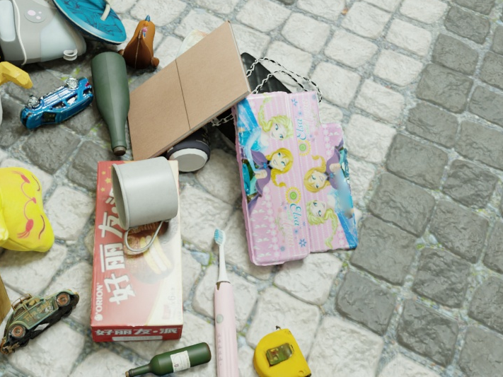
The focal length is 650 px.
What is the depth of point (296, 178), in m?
0.871
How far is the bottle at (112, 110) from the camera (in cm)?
98.9
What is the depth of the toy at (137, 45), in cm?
104.4
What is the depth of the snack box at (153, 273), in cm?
85.3
